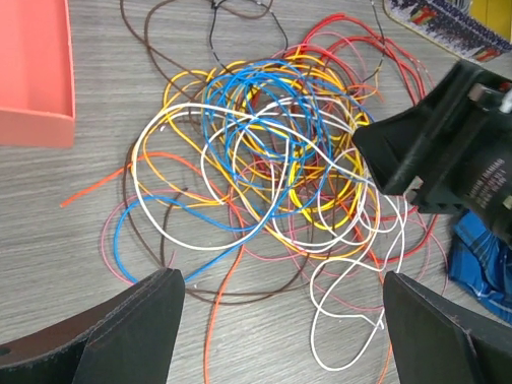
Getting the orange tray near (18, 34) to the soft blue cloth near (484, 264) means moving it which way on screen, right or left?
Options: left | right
right
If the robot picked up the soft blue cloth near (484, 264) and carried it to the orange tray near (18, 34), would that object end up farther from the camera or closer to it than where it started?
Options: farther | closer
closer
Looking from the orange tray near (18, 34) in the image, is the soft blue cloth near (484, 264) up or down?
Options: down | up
down
